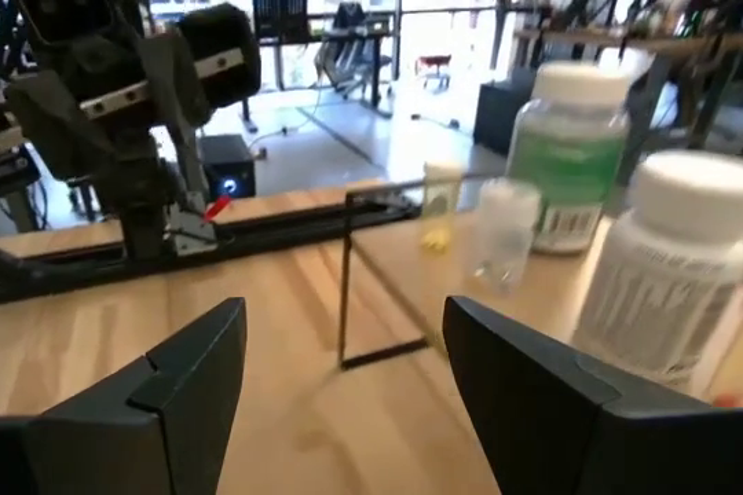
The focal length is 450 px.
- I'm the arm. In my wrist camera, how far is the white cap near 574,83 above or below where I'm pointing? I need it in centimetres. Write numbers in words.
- Up five centimetres
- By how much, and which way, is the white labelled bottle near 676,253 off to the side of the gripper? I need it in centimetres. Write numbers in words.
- Right thirteen centimetres
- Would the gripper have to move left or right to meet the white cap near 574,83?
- Right
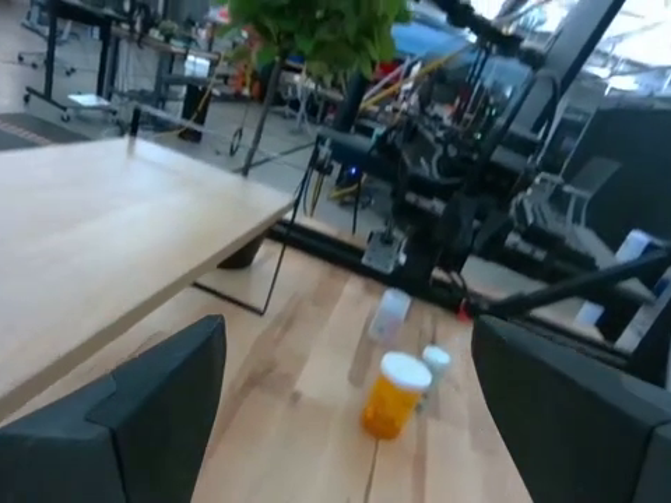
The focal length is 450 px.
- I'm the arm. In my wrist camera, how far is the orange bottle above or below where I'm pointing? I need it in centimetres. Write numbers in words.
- Down seventeen centimetres
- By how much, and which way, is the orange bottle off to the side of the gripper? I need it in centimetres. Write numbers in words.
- Right seven centimetres
